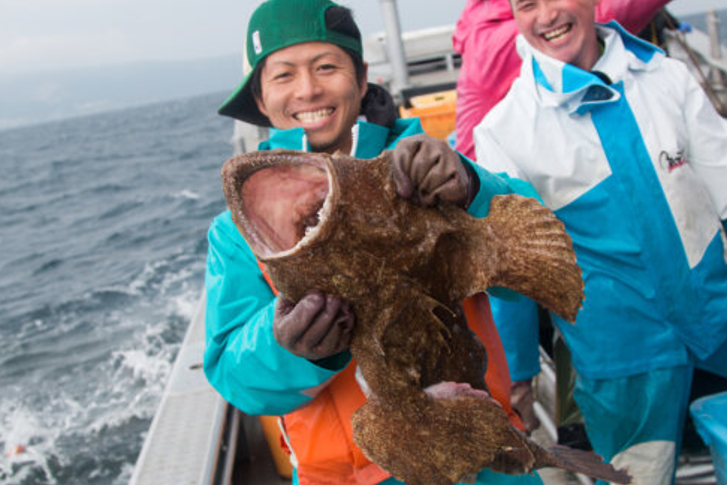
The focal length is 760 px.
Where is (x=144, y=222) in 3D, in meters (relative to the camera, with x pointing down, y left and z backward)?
(-0.62, 6.68, -23.37)

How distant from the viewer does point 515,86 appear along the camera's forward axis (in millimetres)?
2846

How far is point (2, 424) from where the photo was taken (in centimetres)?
1013

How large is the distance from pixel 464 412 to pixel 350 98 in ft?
3.04

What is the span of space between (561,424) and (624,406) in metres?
0.79

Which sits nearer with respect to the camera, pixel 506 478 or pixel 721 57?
pixel 506 478

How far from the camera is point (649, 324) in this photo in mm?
2630

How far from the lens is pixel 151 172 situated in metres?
36.8

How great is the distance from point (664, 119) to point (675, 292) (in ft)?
2.00

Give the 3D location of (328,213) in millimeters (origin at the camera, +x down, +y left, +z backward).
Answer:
(-57, 69, -1497)

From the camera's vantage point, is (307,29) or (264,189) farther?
(307,29)

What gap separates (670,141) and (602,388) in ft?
2.98

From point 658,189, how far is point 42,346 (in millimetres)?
12650

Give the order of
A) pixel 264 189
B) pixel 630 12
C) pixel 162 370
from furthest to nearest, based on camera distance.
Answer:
pixel 162 370
pixel 630 12
pixel 264 189

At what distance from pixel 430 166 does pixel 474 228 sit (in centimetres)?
21

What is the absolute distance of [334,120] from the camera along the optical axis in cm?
207

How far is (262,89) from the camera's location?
218 cm

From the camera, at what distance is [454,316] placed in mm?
1796

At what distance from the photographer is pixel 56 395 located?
10551 mm

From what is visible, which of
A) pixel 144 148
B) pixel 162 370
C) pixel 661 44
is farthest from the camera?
pixel 144 148

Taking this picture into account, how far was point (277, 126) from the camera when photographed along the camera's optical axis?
217 centimetres

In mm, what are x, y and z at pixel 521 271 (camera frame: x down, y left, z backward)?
(67, -360, -1718)

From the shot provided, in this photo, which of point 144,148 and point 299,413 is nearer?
point 299,413
